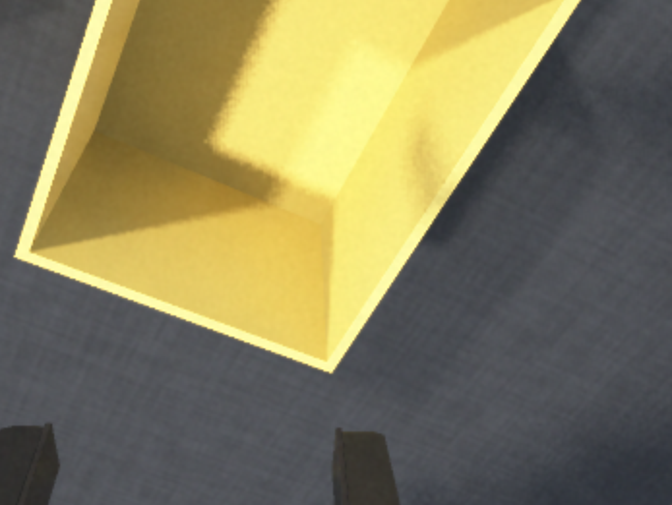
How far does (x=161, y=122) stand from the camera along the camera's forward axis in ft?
0.84

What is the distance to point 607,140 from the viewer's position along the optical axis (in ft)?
0.88

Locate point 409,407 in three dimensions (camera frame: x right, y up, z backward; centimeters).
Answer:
(3.2, -6.7, -33.3)

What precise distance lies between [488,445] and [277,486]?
0.324 ft

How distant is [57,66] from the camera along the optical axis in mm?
246

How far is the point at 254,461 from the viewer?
1.142 ft

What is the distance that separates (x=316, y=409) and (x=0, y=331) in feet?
0.44

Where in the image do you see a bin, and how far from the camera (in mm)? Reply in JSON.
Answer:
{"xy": [285, 107], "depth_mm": 254}

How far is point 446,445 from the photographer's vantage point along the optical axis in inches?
13.65

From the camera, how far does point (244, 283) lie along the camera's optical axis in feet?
0.74

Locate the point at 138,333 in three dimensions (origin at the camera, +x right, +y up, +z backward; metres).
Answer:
(-0.080, -0.033, -0.306)

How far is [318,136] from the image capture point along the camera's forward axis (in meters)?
0.26

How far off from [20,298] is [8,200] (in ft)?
0.14

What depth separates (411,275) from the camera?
29.6 centimetres
